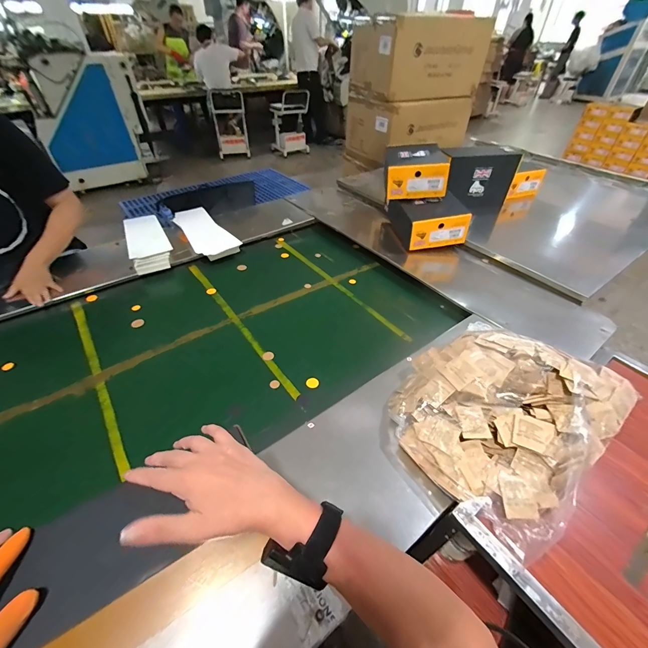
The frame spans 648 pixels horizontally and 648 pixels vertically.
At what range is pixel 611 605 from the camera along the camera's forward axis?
17.02 inches

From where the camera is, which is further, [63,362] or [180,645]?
[63,362]

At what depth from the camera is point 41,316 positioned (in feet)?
3.11

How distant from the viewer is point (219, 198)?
1401mm

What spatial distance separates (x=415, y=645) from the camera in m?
0.26

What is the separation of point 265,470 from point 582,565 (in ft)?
1.68

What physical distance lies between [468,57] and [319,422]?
2304 millimetres

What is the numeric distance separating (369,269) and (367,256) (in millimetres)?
82

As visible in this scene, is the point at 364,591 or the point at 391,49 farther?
the point at 391,49

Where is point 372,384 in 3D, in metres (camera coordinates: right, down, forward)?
(0.112, 0.139, 0.716)

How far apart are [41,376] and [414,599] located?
1.28 metres

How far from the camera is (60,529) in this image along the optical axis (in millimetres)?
328

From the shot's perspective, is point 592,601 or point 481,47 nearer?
point 592,601

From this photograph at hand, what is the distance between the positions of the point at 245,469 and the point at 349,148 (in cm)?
239.2

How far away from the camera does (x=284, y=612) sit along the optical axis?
426 millimetres

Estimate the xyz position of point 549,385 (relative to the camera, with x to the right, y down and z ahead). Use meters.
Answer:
(0.436, 0.119, 0.606)

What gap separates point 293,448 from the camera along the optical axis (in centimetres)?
60.2

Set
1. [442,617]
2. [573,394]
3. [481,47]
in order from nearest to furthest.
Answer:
[442,617] → [573,394] → [481,47]

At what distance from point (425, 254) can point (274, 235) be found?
608 millimetres

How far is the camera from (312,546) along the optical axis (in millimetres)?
284

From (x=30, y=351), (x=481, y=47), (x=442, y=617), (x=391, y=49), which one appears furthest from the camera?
(x=481, y=47)

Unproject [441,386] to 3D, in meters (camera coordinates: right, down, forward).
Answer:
(0.225, 0.120, 0.602)

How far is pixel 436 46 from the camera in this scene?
5.576ft
